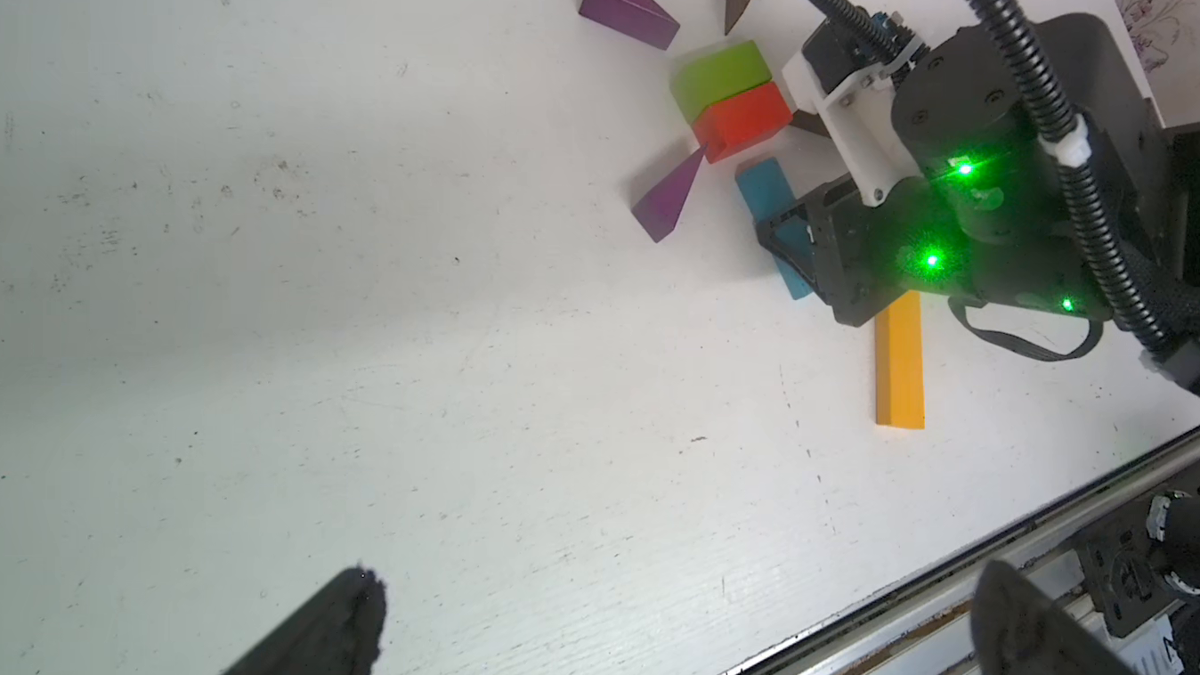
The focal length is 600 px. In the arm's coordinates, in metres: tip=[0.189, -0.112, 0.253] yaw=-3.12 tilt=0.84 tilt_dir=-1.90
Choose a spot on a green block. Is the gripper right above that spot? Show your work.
Green block: pixel (726, 73)
Going straight down, the gripper lands at: (508, 502)
Offset right in the image ≈ 0.116 m
Offset up in the image ≈ 0.250 m
Image right, in the arm's axes = (cos(yaw), sin(yaw)) = (cos(-3.12), sin(-3.12)) = (-1.000, -0.022)
Image up, in the arm's axes = (-sin(yaw), cos(yaw)) = (0.022, -1.000)
Move = offset right × image right + offset up × image up = 0.116 × (-1.000, -0.022) + 0.250 × (0.022, -1.000) = (-0.111, -0.253) m
Target = tip + move = (0.189, -0.112) + (-0.111, -0.253) = (0.078, -0.365) m
Length of the move = √((-0.111)² + (-0.253)²) = 0.276 m
Lined up (within 0.02 m)? 0.276 ≥ 0.02, so no
